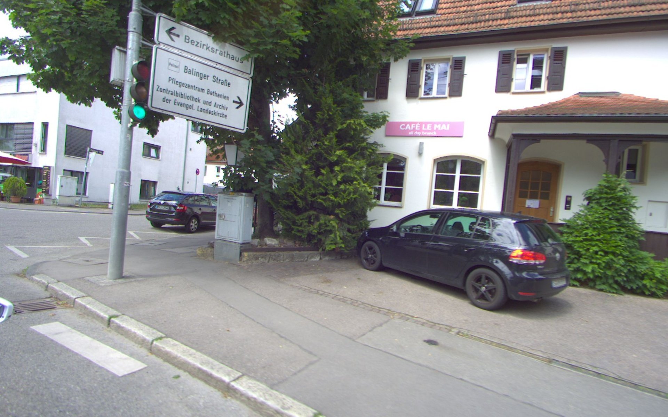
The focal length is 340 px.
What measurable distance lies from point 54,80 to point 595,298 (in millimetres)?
11018

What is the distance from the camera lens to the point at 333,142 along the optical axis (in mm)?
7232

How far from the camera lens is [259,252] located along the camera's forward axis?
22.9ft

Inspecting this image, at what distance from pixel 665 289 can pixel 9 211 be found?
67.7ft

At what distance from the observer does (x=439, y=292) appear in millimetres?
6121

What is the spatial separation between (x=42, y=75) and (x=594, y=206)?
11425mm

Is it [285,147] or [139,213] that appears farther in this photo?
[139,213]

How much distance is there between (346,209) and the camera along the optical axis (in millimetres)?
7667

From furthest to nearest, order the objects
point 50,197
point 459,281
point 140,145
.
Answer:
point 140,145
point 50,197
point 459,281

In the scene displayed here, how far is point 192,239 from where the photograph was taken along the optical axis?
11083 millimetres

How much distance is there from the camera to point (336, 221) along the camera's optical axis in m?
7.67

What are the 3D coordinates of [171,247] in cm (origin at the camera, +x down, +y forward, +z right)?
(74, 879, -421)

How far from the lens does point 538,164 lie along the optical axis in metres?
9.09

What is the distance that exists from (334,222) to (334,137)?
1782mm

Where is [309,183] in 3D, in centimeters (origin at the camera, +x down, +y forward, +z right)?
(-73, 754, -57)

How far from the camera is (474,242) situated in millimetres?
5485

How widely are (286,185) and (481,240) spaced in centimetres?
365

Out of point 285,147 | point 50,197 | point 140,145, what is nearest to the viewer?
point 285,147

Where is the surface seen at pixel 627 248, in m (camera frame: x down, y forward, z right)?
(0.57, 6.68, 5.67)

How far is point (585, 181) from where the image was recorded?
854cm

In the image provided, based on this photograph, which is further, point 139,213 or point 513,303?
point 139,213

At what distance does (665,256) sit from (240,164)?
341 inches

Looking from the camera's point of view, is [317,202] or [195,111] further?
[317,202]
